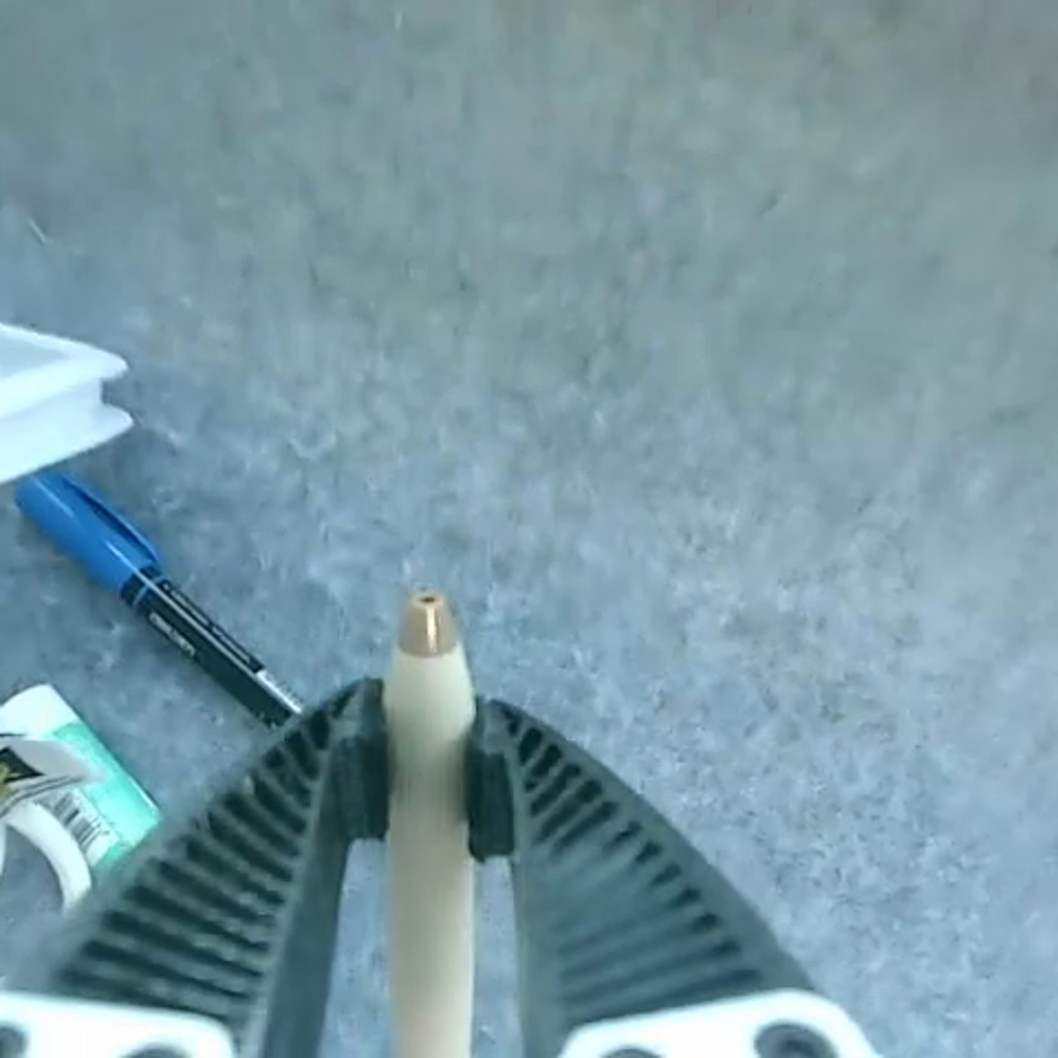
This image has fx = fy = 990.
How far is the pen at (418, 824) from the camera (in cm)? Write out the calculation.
True size: about 1.0 cm
Endpoints: (389, 824), (468, 824)
Size in pixels = 468 - 389 = 79 px
Distance from the camera = focal length * true size / size in pixels = 990 * 1.0 / 79 = 12.5 cm
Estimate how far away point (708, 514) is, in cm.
27.0
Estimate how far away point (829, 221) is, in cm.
30.4
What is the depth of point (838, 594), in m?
0.266
